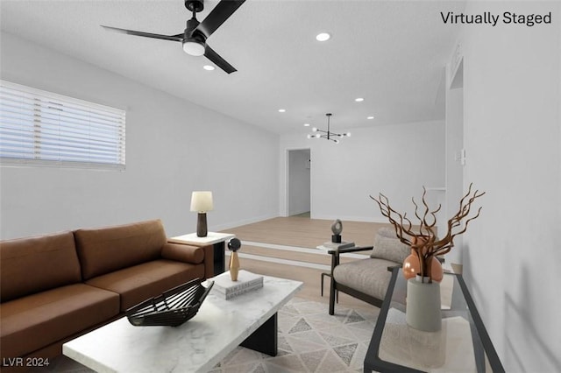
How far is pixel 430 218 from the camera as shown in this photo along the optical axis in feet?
22.5

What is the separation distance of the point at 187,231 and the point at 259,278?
3.80 metres

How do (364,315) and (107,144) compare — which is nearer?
(364,315)

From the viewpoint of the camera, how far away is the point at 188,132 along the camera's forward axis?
533 centimetres

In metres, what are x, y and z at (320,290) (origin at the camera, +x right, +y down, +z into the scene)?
(0.43, 1.13, 2.93)

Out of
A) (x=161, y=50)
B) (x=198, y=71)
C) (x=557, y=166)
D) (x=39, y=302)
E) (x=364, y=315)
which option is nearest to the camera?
(x=557, y=166)

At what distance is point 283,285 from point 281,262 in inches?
79.9

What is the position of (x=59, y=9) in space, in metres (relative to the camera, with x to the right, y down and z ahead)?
(-2.07, -1.66, 2.52)

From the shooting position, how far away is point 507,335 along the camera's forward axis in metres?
1.23

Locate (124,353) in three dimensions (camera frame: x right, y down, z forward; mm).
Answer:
(-666, 715, 1152)

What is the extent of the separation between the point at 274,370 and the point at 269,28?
2.98 meters

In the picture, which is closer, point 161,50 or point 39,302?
point 39,302

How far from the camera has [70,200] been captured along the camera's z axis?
136 inches

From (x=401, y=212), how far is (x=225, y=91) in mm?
5622

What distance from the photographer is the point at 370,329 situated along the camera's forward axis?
213 centimetres

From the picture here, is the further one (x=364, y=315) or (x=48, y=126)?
(x=48, y=126)

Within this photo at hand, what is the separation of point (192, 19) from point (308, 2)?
3.32 ft

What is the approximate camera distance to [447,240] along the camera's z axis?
1.11 meters

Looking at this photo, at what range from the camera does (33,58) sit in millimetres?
3125

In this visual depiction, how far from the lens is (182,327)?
1367 mm

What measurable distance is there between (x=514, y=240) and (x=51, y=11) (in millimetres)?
3973

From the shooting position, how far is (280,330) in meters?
2.12

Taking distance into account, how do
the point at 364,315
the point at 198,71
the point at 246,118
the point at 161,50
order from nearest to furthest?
1. the point at 364,315
2. the point at 161,50
3. the point at 198,71
4. the point at 246,118
